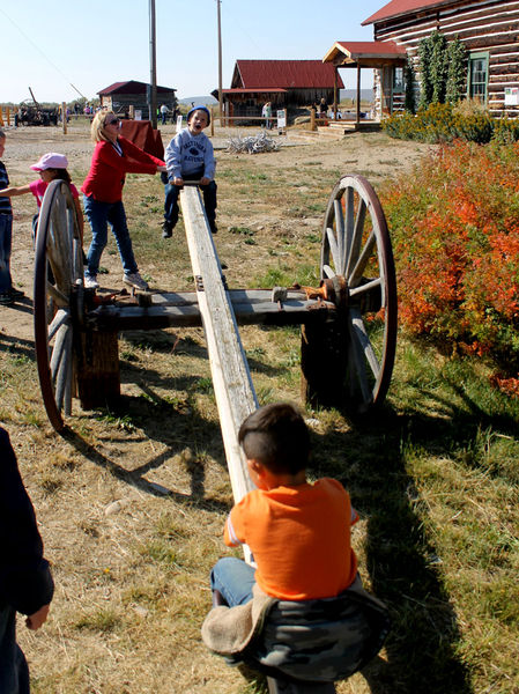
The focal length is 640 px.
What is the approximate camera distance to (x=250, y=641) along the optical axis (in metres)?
2.04

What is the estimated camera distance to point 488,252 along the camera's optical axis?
536cm

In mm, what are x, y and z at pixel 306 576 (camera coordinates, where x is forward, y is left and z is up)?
(1989, -147, -709)

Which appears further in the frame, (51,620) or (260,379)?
(260,379)

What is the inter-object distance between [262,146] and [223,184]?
26.3 feet

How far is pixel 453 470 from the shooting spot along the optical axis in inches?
153

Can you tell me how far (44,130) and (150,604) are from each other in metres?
38.9

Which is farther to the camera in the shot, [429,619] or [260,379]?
[260,379]

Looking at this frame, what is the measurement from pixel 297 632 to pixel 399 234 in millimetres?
5004

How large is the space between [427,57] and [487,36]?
118 inches

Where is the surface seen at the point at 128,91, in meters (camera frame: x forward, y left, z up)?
(60.31, 12.25, 23.90)

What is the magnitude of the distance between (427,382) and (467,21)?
20.1 m

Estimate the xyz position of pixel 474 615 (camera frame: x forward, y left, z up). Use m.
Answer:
(2.79, -0.93, -1.17)

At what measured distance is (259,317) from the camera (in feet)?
14.0

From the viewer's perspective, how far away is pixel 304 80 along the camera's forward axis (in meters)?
51.7

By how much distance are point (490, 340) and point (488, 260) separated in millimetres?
644

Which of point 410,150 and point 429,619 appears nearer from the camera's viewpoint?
point 429,619

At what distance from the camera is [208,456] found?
4.12m

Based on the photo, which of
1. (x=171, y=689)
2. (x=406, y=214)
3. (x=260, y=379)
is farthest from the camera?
(x=406, y=214)

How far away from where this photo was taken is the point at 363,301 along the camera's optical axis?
171 inches

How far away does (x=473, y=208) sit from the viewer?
559 centimetres

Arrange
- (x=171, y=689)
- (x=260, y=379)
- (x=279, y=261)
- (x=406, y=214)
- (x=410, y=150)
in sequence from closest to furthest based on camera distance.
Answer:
1. (x=171, y=689)
2. (x=260, y=379)
3. (x=406, y=214)
4. (x=279, y=261)
5. (x=410, y=150)

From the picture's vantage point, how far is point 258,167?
1789cm
